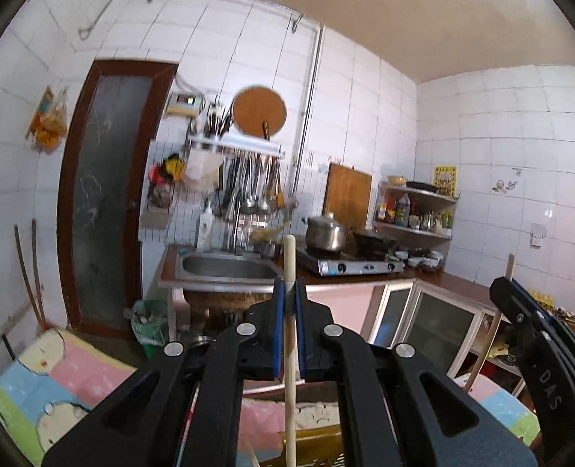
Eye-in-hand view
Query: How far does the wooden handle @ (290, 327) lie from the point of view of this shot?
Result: Close to 11 centimeters.
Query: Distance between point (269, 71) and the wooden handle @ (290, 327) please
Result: I'd say 167 centimeters.
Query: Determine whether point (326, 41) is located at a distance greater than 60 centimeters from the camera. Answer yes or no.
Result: Yes.
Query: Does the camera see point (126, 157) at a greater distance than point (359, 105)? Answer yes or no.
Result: No.
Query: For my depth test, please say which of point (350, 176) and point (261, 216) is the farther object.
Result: Point (350, 176), it's more distant.
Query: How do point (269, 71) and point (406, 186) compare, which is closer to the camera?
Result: Pretty sure it's point (269, 71).
